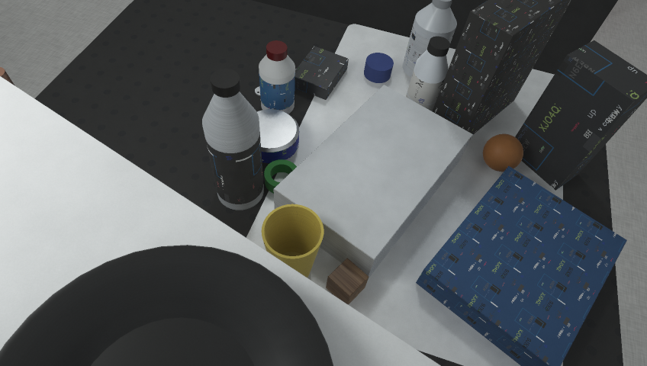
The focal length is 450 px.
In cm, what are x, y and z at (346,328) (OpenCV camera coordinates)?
(1.2, 7.2, 22.4)

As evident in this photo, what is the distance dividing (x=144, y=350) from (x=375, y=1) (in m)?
1.008

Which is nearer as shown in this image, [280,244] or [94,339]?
[94,339]

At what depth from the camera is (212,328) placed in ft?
0.707

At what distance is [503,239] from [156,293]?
0.472m

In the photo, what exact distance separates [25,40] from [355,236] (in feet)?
6.960

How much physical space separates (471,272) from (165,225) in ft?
1.324

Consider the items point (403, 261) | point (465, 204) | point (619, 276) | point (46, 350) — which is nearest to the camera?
point (46, 350)

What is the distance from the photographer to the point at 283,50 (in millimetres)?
643

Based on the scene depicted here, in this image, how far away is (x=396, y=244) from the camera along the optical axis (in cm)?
60.6

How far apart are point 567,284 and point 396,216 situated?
21.9 centimetres

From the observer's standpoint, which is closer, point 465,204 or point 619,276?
point 465,204

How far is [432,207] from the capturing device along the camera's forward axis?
645 millimetres

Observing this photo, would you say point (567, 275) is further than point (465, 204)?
No

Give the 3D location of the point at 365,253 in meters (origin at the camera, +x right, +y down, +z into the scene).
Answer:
(0.049, 0.082, 0.525)

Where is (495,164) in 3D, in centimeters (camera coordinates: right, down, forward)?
(25.3, -2.7, 66.2)

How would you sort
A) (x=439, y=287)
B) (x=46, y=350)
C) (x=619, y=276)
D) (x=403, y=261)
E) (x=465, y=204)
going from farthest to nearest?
1. (x=619, y=276)
2. (x=465, y=204)
3. (x=403, y=261)
4. (x=439, y=287)
5. (x=46, y=350)

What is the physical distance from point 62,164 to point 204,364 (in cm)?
15.2

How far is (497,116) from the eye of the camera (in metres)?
0.761

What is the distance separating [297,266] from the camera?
49.9 centimetres

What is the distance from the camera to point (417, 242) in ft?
2.001

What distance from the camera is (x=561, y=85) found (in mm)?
592

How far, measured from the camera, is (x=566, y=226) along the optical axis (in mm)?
590
